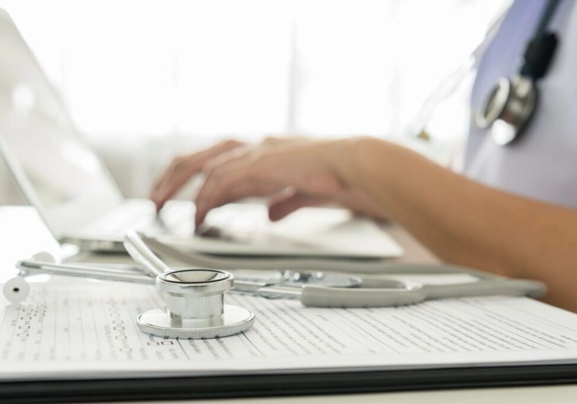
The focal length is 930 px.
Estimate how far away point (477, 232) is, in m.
0.521
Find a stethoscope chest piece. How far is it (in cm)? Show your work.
Location: (195, 307)
Opposite edges: (139, 315), (250, 311)
Apparent span = sqrt((250 - 139)^2 + (315 - 311)^2) = 111 px
True span ≈ 4.4 cm
Distance from the camera = focal length * true span / apparent span = 930 * 4.4 / 111 = 36.9 cm
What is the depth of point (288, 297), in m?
0.405
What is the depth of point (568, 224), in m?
0.497
